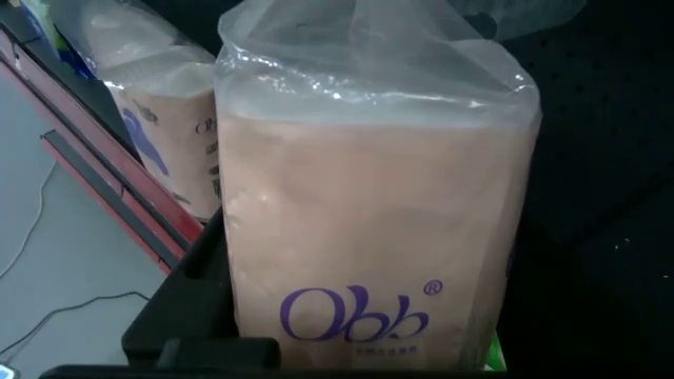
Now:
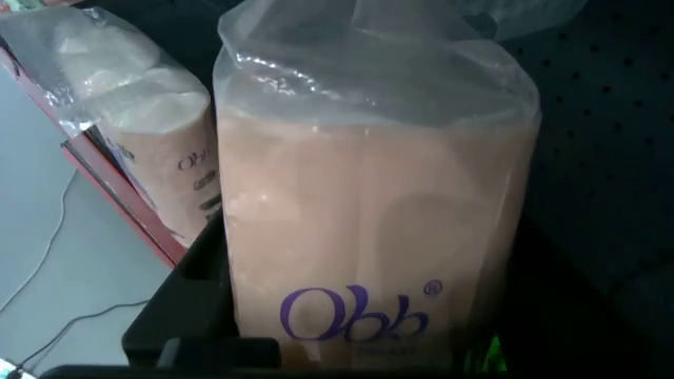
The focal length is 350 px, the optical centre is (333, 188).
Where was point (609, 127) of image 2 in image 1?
[559, 109]
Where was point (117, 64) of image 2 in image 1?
[142, 39]
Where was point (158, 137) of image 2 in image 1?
[181, 101]
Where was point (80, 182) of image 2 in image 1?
[59, 175]
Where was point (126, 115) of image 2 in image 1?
[153, 81]
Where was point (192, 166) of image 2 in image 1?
[207, 131]
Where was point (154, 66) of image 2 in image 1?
[173, 44]
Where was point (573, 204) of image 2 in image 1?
[532, 178]
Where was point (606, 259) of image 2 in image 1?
[559, 226]
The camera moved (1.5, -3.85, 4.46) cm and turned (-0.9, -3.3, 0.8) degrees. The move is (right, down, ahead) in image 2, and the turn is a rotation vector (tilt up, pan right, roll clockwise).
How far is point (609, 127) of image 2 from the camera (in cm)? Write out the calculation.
Same point in image 1: (559, 109)
Lens distortion: small
With the camera's turn undone = (559, 109) rotated by (0.9, 3.3, -0.8) degrees = (588, 96)
Disparity in y = 96 - 127 = -31 px
Pixels from centre = 96 - 188 = -92 px
Depth = (focal length * move down - pixels from centre * move ahead) / disparity = (350 * (-3.85) - (-92) * 4.46) / (-31) = (-1347.5 - (-410.32)) / (-31) = -937.18 / (-31) = 30.2 cm
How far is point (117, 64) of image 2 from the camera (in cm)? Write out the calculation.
Same point in image 1: (142, 39)
Lens distortion: small
With the camera's turn undone = (142, 39) rotated by (0.9, 3.3, -0.8) degrees = (164, 39)
Disparity in x = 164 - 117 = 47 px
Pixels from centre = 164 - 333 = -169 px
Depth = (focal length * move right - pixels from centre * move ahead) / disparity = (350 * 1.5 - (-169) * 4.46) / 47 = (525 - (-753.74)) / 47 = 1278.74 / 47 = 27.2 cm
